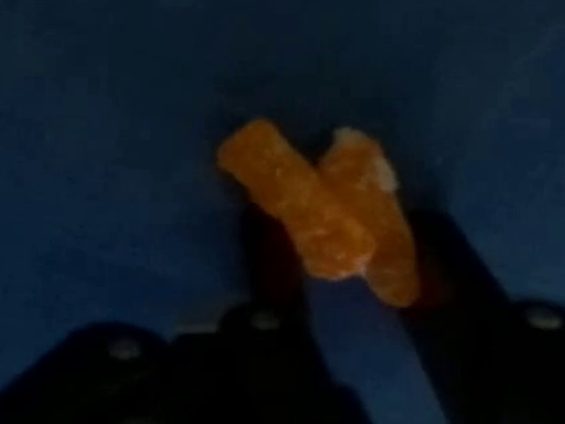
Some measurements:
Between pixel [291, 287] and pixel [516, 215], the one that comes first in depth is pixel [291, 287].
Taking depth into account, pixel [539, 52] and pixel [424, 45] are two centimetres apart.
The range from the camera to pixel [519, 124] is seventeen centimetres.
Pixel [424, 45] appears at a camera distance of sixteen centimetres.
